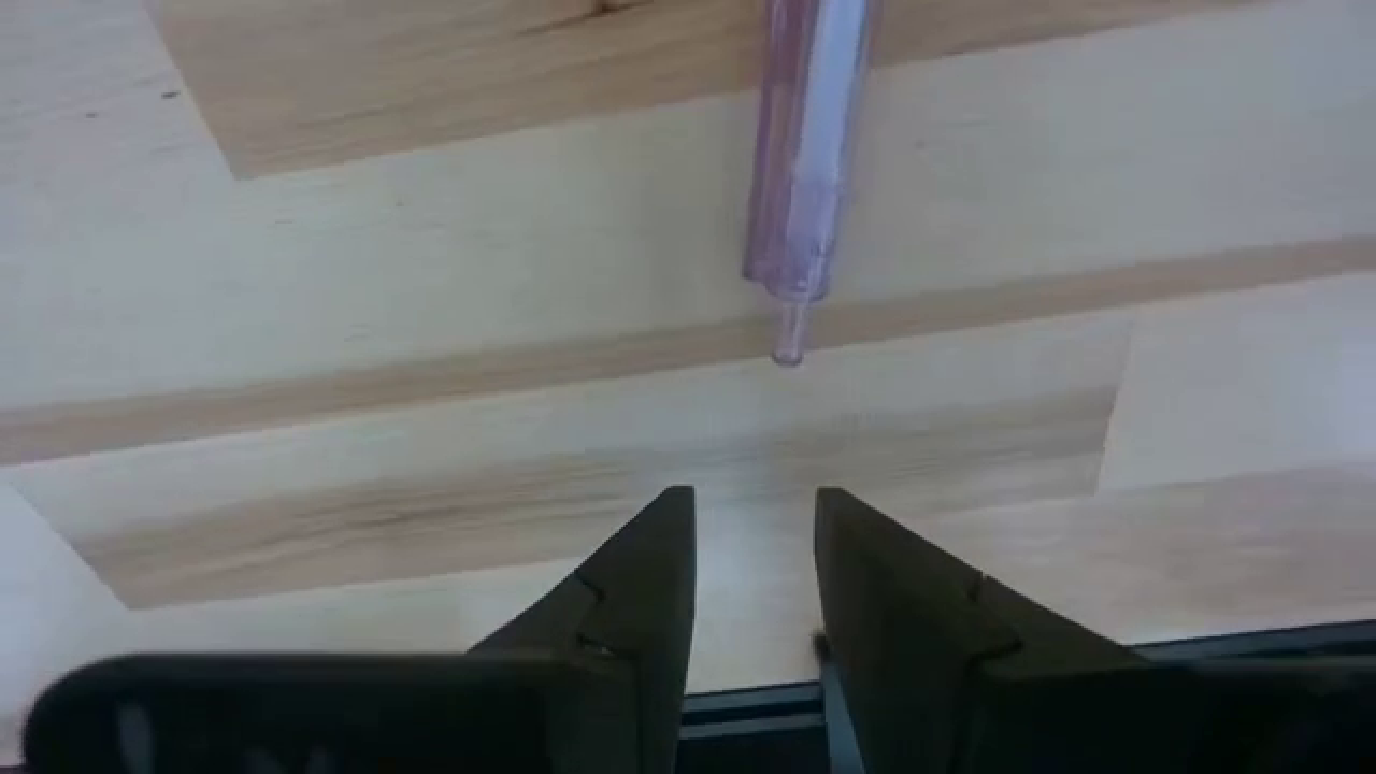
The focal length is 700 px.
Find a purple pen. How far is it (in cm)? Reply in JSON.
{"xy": [807, 149], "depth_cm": 10.2}
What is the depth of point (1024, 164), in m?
0.104
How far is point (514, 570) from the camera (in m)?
0.153
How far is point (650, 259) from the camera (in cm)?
11.2
